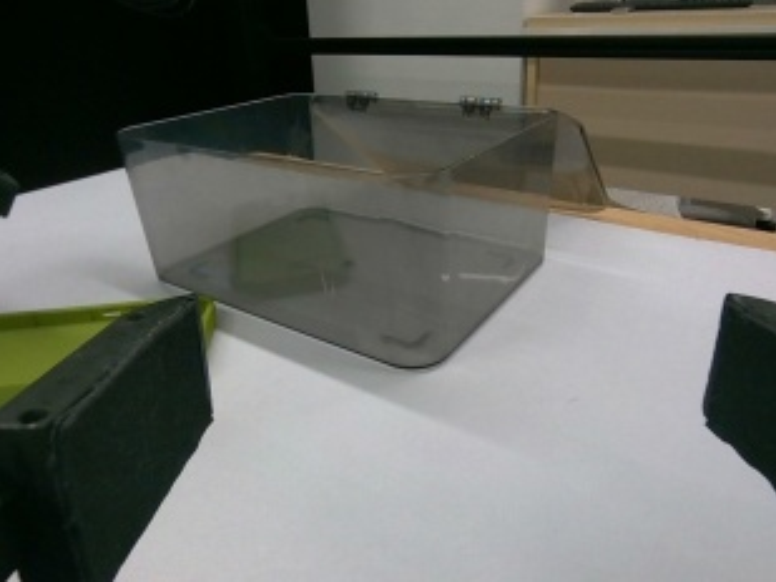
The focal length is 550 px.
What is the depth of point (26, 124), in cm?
125.5
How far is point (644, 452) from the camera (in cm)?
20.8
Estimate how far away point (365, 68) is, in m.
1.687
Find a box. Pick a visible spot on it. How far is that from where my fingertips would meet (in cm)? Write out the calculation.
Where the fingertips would meet: pixel (451, 312), depth ≈ 11.2 cm
Box: pixel (345, 211), depth ≈ 24.1 cm
Forward = object depth - fingertip depth = 24.1 - 11.2 = 12.9 cm
Right of the fingertips ≈ -3.6 cm
Down from the fingertips ≈ -3.7 cm
Straight-line distance = √(forward² + right² + down²) = √(12.9² + (-3.6)² + (-3.7)²) = 13.9 cm
